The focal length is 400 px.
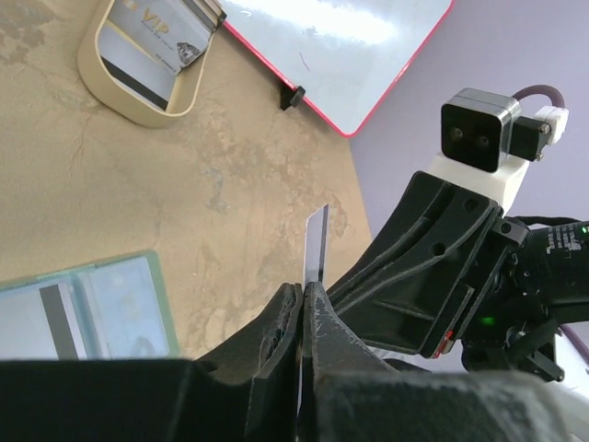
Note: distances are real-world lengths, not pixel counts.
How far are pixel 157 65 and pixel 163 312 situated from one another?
0.845 feet

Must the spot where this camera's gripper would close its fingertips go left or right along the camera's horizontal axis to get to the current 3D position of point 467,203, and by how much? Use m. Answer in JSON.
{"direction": "right", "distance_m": 0.097}

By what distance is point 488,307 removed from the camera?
294mm

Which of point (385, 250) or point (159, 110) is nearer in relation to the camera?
point (385, 250)

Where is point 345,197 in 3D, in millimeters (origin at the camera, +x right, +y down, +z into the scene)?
(92, -41, 697)

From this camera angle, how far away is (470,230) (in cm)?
21.2

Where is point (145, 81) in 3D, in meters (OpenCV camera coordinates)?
(-0.151, -0.142, 0.417)

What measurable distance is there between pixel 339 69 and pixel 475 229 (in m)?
0.449

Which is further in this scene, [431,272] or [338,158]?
[338,158]

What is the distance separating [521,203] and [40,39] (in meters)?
0.642

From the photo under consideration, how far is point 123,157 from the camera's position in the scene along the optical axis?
15.31 inches

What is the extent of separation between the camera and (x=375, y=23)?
58.9cm

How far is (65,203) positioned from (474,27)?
2.052 ft

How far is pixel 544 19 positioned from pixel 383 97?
0.257 metres

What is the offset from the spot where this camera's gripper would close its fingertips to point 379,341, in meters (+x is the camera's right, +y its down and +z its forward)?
(0.044, 0.041, 0.069)

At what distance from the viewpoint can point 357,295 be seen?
0.658 feet

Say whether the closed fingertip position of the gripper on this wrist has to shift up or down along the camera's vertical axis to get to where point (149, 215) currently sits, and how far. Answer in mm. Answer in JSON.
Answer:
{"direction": "up", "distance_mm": 31}

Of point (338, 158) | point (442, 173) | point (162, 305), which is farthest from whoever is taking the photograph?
point (338, 158)

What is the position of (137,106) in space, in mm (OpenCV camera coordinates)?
(-145, -106, 379)

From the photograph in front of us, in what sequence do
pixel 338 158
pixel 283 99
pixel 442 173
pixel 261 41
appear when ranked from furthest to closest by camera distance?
pixel 338 158 > pixel 283 99 > pixel 261 41 > pixel 442 173

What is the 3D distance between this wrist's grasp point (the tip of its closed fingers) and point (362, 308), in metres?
0.069

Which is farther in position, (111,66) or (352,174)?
(352,174)

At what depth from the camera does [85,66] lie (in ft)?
1.184

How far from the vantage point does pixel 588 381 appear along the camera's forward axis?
31.2 cm

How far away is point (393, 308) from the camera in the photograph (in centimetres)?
21.4

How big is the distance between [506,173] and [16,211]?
0.349 metres

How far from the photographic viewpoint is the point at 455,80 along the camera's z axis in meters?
0.641
